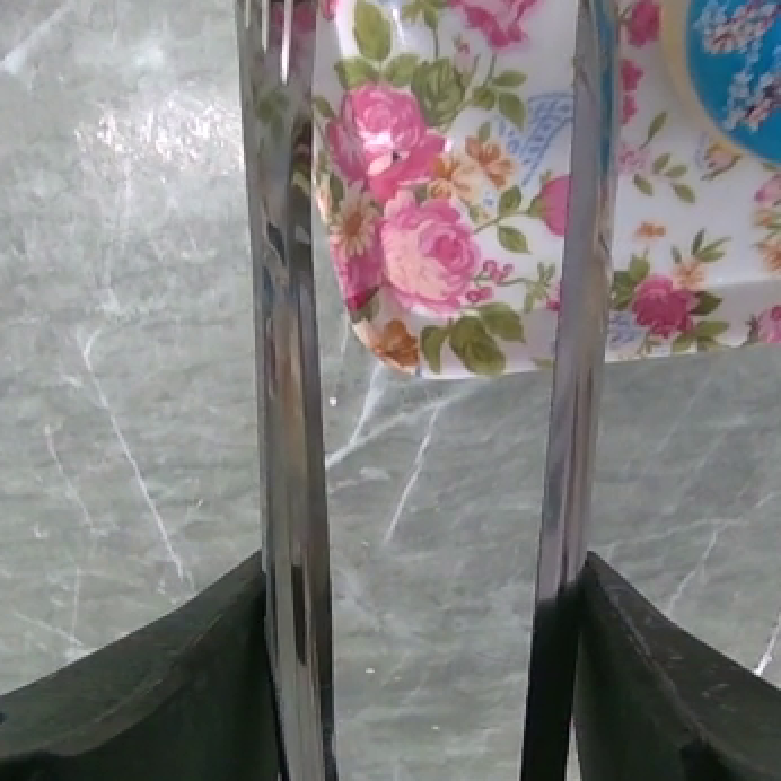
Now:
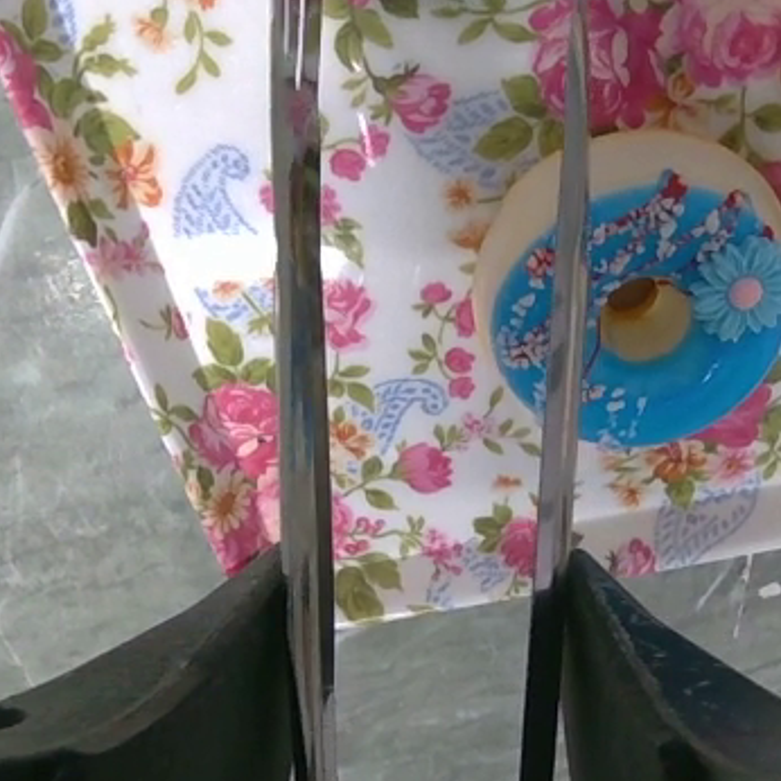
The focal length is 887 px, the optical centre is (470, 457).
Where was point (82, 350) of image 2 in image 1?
[212, 31]
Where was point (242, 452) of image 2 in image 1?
[373, 169]
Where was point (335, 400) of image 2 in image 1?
[480, 118]
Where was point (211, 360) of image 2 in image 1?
[354, 51]
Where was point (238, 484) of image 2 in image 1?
[365, 205]
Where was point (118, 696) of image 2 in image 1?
on the gripper
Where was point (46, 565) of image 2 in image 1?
[146, 292]
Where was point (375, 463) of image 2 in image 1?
[514, 196]
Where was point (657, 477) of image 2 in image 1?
out of view
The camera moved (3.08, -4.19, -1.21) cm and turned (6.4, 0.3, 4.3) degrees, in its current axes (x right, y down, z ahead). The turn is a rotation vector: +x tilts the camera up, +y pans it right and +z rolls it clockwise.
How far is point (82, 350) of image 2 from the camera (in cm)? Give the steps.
Match in image 1: (212, 31)
Lens distortion: small
Without the rotation = (212, 31) rotated by (-6.4, -0.3, -4.3) degrees = (192, 166)
Parallax in y = 166 - 350 = -184 px
Pixels from centre = 166 - 457 = -291 px
Depth = (focal length · move down - pixels from centre · move ahead) / parallax = (887 · (-4.19) - (-291) · (-1.21)) / (-184) = (-3716.53 - 352.11) / (-184) = -4068.64 / (-184) = 22.1 cm
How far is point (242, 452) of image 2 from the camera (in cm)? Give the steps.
Match in image 1: (373, 169)
Lens distortion: small
Without the rotation = (373, 169) rotated by (-6.4, -0.3, -4.3) degrees = (354, 283)
Parallax in y = 283 - 452 = -169 px
Pixels from centre = 283 - 457 = -174 px
Depth = (focal length · move down - pixels from centre · move ahead) / parallax = (887 · (-4.19) - (-174) · (-1.21)) / (-169) = (-3716.53 - 210.54) / (-169) = -3927.07 / (-169) = 23.2 cm
